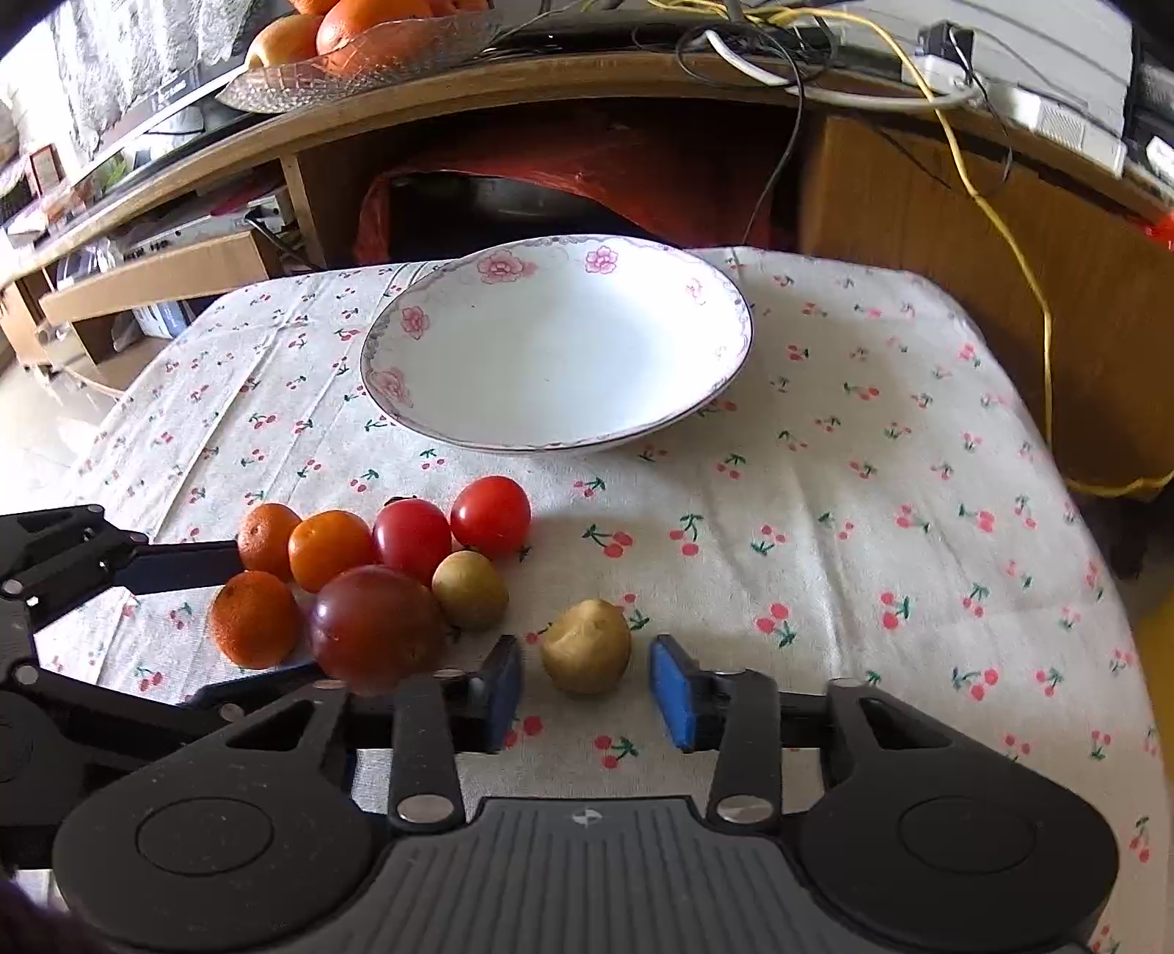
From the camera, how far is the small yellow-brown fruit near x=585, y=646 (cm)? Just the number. 15.2
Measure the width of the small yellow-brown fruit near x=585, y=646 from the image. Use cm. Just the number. 2.7
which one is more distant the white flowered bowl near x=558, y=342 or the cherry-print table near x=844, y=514 white flowered bowl
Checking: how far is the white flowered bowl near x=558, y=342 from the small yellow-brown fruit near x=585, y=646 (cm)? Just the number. 17.4
